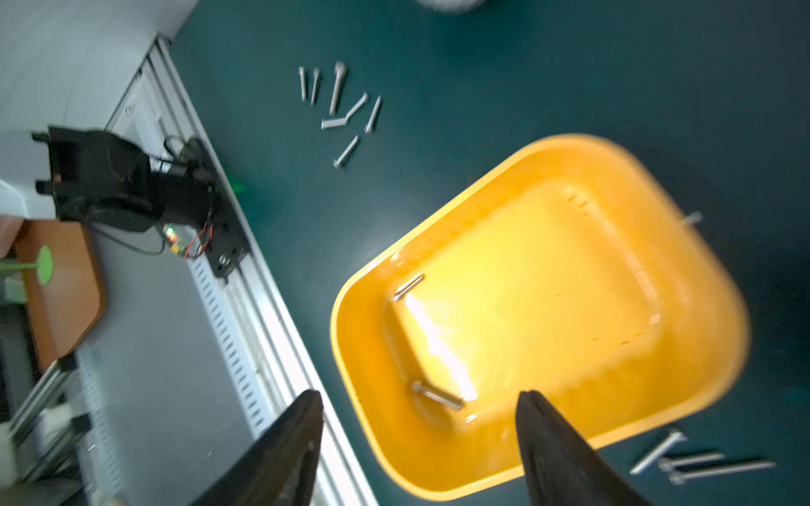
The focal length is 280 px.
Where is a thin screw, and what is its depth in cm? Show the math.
Pixel: (676, 436)
Endpoints: (633, 466), (682, 432)
Apparent span = sqrt((682 - 633)^2 + (466 - 432)^2) = 60 px
Actual span ≈ 4.1 cm
Distance from the camera = focal length * actual span / apparent span = 280 * 4.1 / 60 = 19.1 cm
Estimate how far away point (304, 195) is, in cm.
34.6
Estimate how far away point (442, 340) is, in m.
0.27
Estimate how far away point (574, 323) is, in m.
0.23
